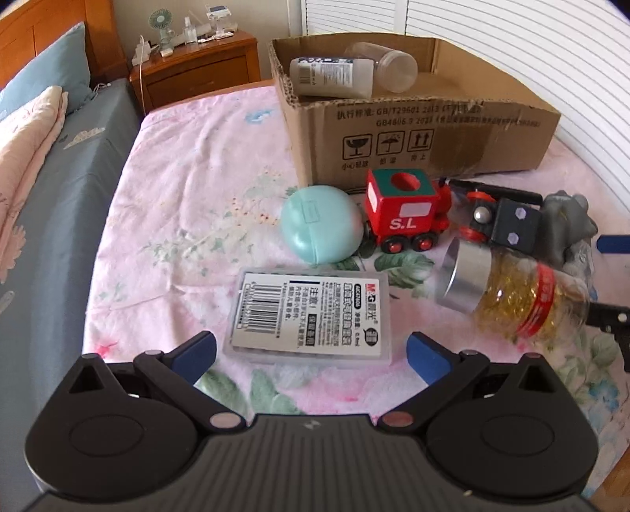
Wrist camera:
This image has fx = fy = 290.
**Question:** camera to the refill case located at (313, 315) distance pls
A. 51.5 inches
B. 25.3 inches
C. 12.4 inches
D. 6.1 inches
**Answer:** D. 6.1 inches

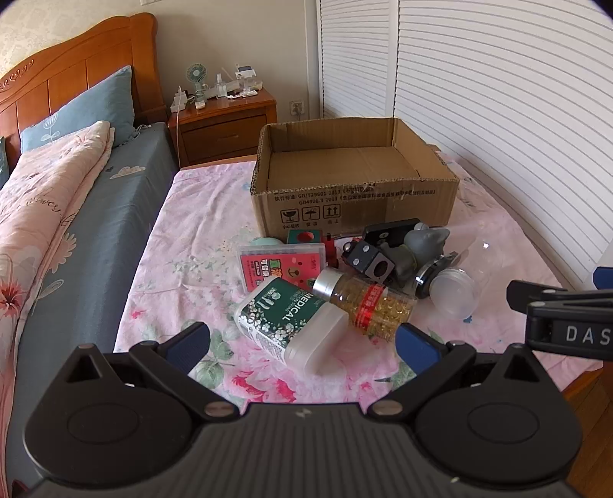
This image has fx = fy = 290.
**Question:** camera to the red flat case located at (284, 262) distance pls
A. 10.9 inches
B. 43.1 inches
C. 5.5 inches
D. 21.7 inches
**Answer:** A. 10.9 inches

